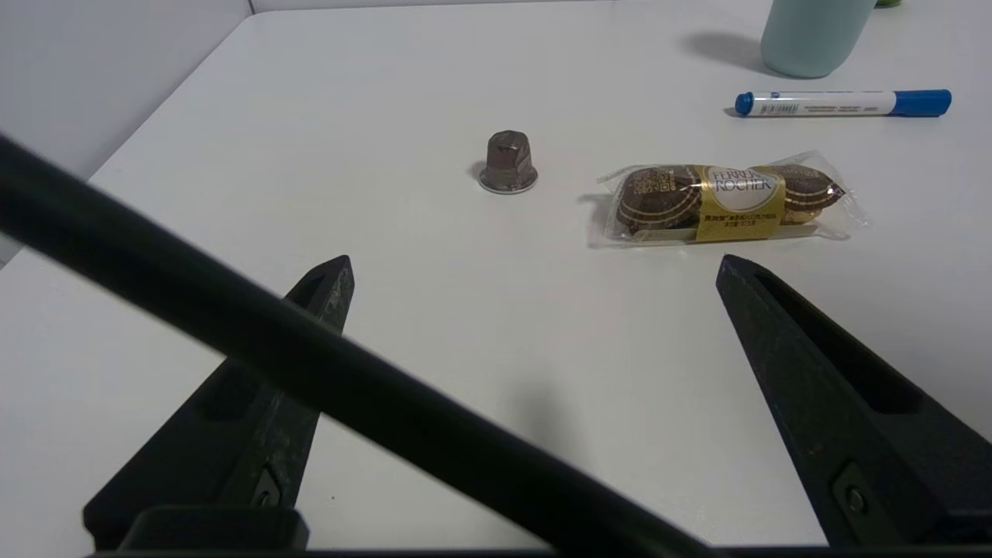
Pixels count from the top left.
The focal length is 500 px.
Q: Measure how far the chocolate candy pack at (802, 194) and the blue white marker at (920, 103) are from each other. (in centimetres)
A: 18.5 cm
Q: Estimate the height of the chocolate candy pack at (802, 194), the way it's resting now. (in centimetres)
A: 3.1 cm
